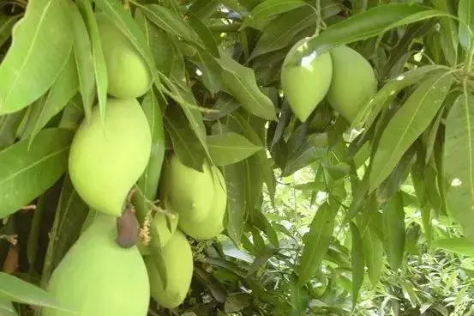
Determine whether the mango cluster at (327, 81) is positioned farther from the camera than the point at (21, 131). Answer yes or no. Yes.
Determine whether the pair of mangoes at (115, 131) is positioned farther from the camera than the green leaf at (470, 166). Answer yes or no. No.
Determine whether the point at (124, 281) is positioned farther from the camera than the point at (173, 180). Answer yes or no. No.
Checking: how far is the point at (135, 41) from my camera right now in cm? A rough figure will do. 109
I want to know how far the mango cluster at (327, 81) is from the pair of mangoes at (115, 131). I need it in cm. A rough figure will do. 39
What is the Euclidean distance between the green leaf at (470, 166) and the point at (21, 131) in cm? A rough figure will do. 55
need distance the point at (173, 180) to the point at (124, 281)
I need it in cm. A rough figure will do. 22
